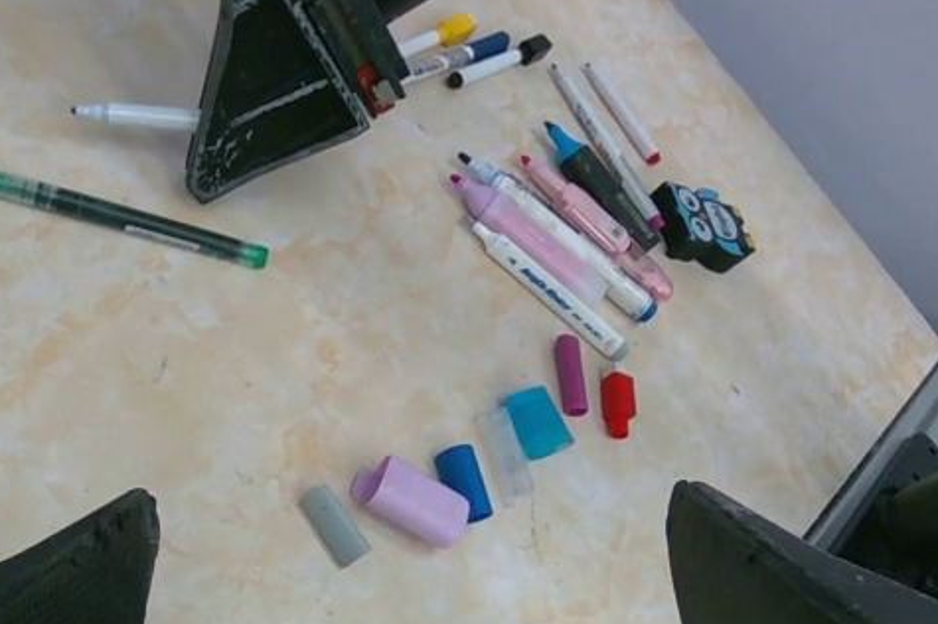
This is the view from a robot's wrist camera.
Straight-line distance, gripper fingertips to the yellow cap at <455, 28>? (Unit: cm) Digits only.

43.5

How far should the end effector advance along its axis to be level with the blue cap at <536, 417>? (Unit: cm) Digits only.

16.3

I need to line up with the green pen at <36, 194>. How far sideways? (Unit: cm)

left by 14.5

How far do I need to slide sideways to line up with the blue cap at <536, 417>? (Unit: cm)

right by 5.3

